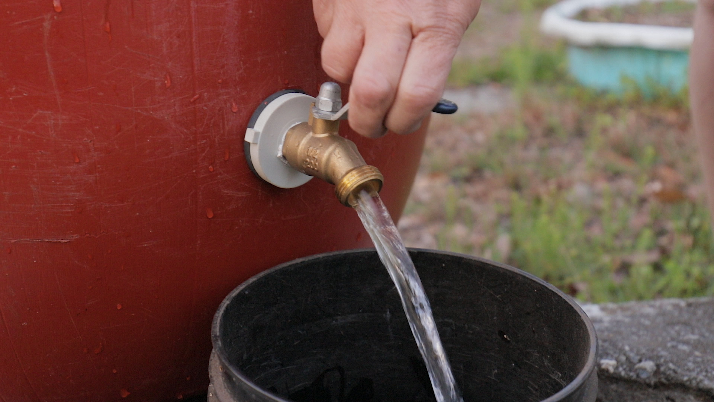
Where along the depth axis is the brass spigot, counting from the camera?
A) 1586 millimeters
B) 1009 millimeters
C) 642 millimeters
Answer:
C) 642 millimeters
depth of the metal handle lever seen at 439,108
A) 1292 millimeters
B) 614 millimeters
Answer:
B) 614 millimeters
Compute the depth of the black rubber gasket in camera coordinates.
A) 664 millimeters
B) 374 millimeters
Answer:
A) 664 millimeters
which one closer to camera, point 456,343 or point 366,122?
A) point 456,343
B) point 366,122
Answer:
B) point 366,122
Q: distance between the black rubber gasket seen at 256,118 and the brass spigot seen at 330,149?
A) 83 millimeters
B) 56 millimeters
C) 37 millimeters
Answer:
B) 56 millimeters
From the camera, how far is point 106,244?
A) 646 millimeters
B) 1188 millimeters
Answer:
A) 646 millimeters
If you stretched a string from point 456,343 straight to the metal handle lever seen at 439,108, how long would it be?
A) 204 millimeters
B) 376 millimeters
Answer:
A) 204 millimeters
